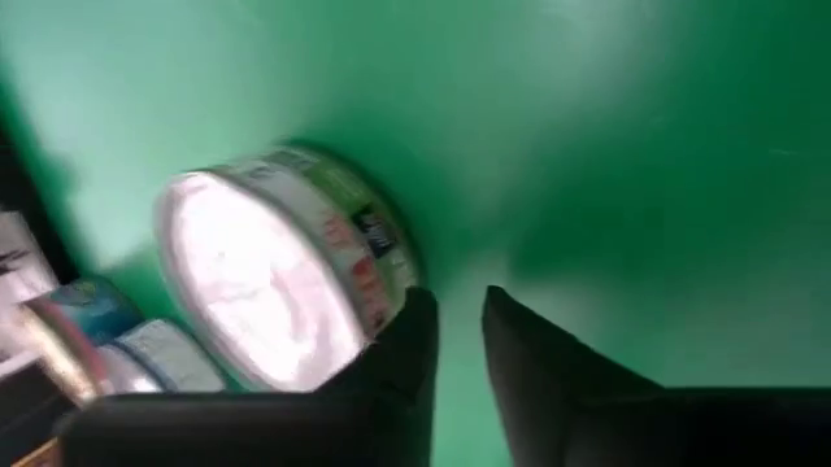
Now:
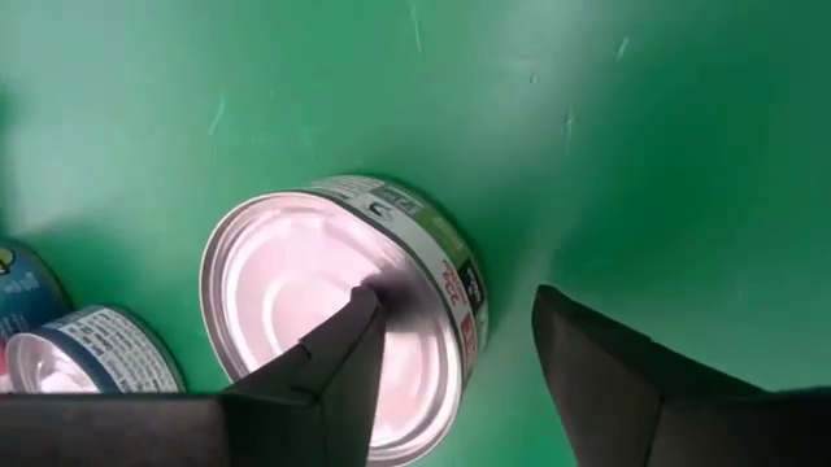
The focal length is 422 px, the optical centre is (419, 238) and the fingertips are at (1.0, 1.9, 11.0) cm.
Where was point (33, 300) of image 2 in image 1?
[112, 319]
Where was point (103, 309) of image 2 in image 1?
[155, 320]
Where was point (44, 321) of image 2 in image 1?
[119, 333]
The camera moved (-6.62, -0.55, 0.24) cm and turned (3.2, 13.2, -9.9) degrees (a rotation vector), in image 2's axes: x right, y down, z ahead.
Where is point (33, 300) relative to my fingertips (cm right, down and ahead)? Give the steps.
In image 1: (112, 319)
Lens distortion: small
Without the rotation = (112, 319) rotated by (-3.2, -13.2, 9.9) degrees = (-90, 289)
Disparity in x = -90 − 33 = -123 px
Pixels from centre = -90 − 419 = -509 px
Depth = (focal length × move right − pixels from centre × move ahead) ÷ disparity = (422 × (-6.62) − (-509) × 0.24) ÷ (-123) = (-2793.64 − (-122.16)) ÷ (-123) = -2671.48 ÷ (-123) = 21.7 cm
Right of the camera ≈ -20.2 cm
Down from the camera ≈ 3.3 cm
From the fingertips = (right, down, depth) − fingertips = (-20.2, 3.3, 21.7) − (1.0, 1.9, 11.0) = (-21.2, 1.4, 10.7) cm
Would the fingertips close on that exact spot? no
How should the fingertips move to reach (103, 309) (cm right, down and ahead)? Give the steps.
In image 1: (155, 320)
Lens distortion: small
Without the rotation = (155, 320) rotated by (-3.2, -13.2, 9.9) degrees = (-26, 298)
Disparity in x = -26 − 103 = -129 px
Pixels from centre = -26 − 419 = -445 px
Depth = (focal length × move right − pixels from centre × move ahead) ÷ disparity = (422 × (-6.62) − (-445) × 0.24) ÷ (-129) = (-2793.64 − (-106.8)) ÷ (-129) = -2686.84 ÷ (-129) = 20.8 cm
Right of the camera ≈ -15.8 cm
Down from the camera ≈ 3.6 cm
From the fingertips = (right, down, depth) − fingertips = (-15.8, 3.6, 20.8) − (1.0, 1.9, 11.0) = (-16.8, 1.7, 9.8) cm
Would the fingertips close on that exact spot? no
